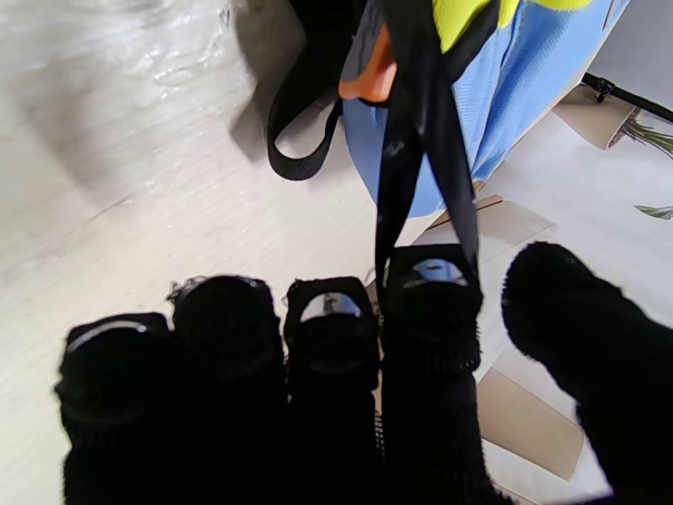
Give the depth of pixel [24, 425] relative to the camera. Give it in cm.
16.6 cm.
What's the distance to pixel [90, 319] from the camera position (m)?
0.159 m.
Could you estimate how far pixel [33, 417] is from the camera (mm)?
168 mm.
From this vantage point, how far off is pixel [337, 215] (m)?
0.268 m.
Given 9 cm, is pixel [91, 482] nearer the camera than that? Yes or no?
Yes.
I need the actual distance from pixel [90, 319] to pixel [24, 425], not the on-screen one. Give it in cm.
5.6 cm.
